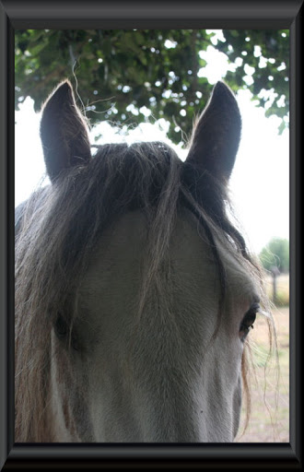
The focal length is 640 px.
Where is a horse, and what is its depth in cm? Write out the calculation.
Position in the image: (134, 285)
Edge pixels: (125, 440), (139, 144)
Size in the image = sqrt((139 - 125)^2 + (440 - 144)^2) = 296 px
Real size ≈ 48.0 cm
Distance from the camera = focal length * real size / size in the image = 640 * 48.0 / 296 = 103.8 cm
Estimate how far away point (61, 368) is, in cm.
105.4
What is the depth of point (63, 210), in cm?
108.0
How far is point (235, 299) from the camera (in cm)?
102.6
